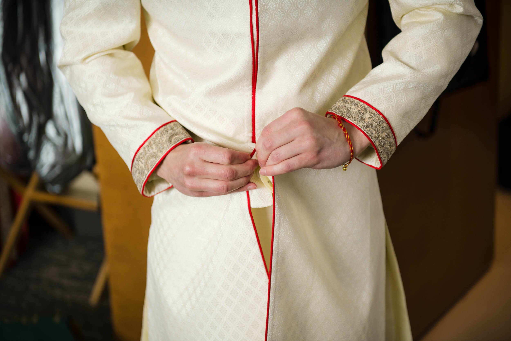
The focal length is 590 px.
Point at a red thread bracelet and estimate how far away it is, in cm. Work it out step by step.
Pixel: (347, 138)
Opposite edges: (336, 115), (350, 163)
Apparent size = √((350 − 336)² + (163 − 115)²) = 50 px
True size ≈ 7.2 cm
Distance from the camera = focal length × true size / apparent size = 590 × 7.2 / 50 = 85.0 cm
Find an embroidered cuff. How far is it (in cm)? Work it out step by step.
Pixel: (156, 157)
Opposite edges: (138, 190), (175, 121)
Apparent size = √((175 − 138)² + (190 − 121)²) = 78 px
True size ≈ 11.7 cm
Distance from the camera = focal length × true size / apparent size = 590 × 11.7 / 78 = 88.5 cm
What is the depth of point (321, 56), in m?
0.840
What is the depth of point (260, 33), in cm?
80.3
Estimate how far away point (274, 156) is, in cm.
78.0
